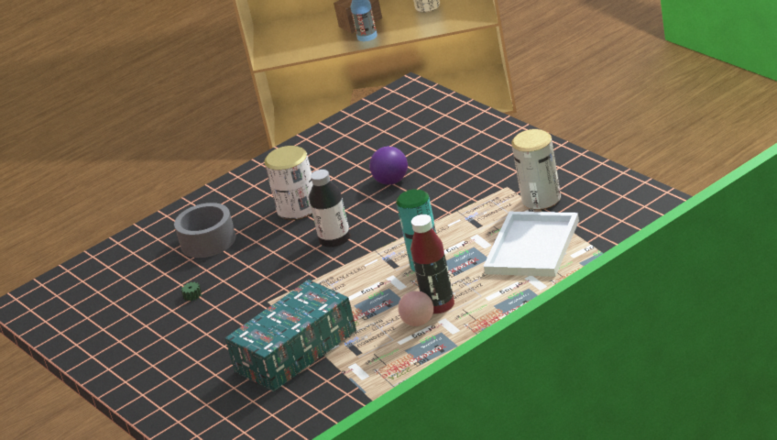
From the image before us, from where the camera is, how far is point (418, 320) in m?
3.027

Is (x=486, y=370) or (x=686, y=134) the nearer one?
(x=486, y=370)

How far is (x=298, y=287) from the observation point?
3.087 meters

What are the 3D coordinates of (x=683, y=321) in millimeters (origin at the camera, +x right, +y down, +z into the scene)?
(437, 150, 2917)

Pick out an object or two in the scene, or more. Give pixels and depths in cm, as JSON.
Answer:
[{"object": "can", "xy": [290, 181], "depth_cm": 334.0}]

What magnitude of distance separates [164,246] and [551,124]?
68.90 inches

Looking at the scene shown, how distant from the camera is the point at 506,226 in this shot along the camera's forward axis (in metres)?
3.216

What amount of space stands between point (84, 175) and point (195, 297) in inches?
78.45

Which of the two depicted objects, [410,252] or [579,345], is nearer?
[579,345]

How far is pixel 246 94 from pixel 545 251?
2327 millimetres

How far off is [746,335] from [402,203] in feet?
1.879

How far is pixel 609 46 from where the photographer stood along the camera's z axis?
521.1cm

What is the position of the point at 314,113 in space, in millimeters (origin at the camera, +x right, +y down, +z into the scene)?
(-195, -282, 5187)

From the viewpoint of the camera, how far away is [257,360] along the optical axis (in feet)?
9.740

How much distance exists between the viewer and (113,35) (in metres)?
5.835

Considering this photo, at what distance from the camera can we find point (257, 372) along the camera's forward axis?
9.799 feet

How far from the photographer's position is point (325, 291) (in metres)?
3.064

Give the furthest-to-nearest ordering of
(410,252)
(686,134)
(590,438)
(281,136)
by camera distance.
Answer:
1. (281,136)
2. (686,134)
3. (410,252)
4. (590,438)
